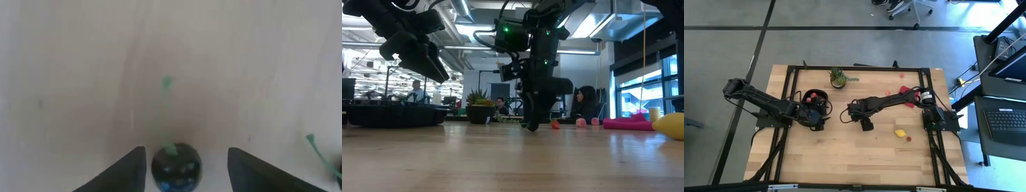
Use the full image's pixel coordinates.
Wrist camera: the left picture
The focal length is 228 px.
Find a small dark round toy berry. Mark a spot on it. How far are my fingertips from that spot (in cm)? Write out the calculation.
Where the fingertips would meet: at (183, 161), depth ≈ 10.9 cm
Small dark round toy berry: at (176, 169), depth ≈ 10.2 cm
Ahead = object depth − fingertip depth = 10.2 − 10.9 = -0.7 cm
Right of the fingertips ≈ -0.4 cm
Down from the fingertips ≈ 0.3 cm
Total distance = √(ahead² + right² + down²) = √((-0.7)² + (-0.4)² + 0.3²) = 0.9 cm
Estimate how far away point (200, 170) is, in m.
0.108
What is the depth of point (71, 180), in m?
0.112
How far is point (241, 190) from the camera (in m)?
0.089
